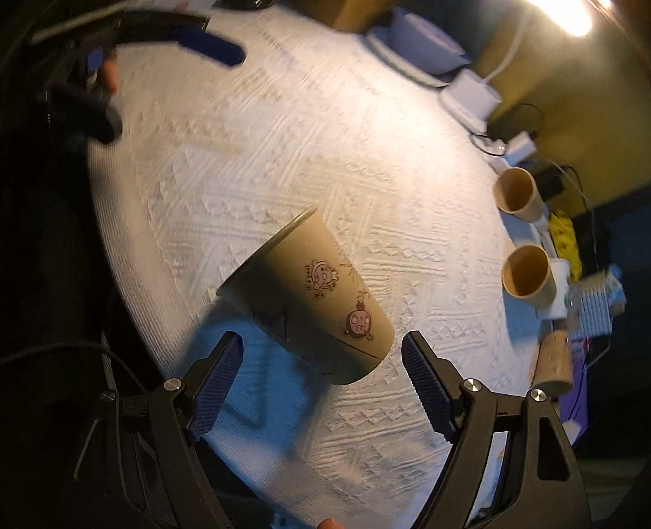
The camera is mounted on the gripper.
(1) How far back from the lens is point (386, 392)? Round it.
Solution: About 18 cm.
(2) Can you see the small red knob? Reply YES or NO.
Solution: NO
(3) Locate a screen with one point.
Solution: I can't tell, because I don't see any screen.
